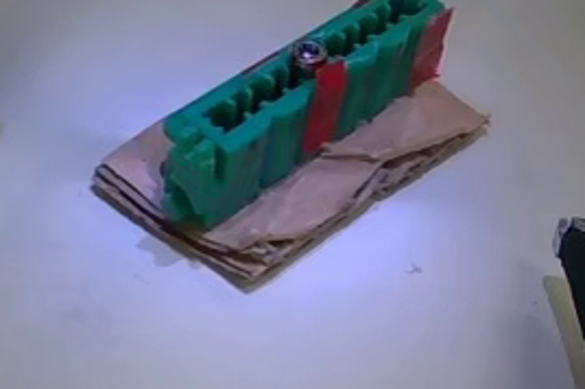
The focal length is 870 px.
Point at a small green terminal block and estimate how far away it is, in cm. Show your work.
Pixel: (263, 121)
Edge pixels: (271, 55), (324, 140)
Span in pixels = sqrt((324 - 271)^2 + (140 - 55)^2) = 100 px
Actual span: about 1.3 cm
Depth = focal length * actual span / span in pixels = 870 * 1.3 / 100 = 11.3 cm
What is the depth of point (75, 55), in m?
0.136
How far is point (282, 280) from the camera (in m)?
0.108
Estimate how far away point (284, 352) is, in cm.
10.1
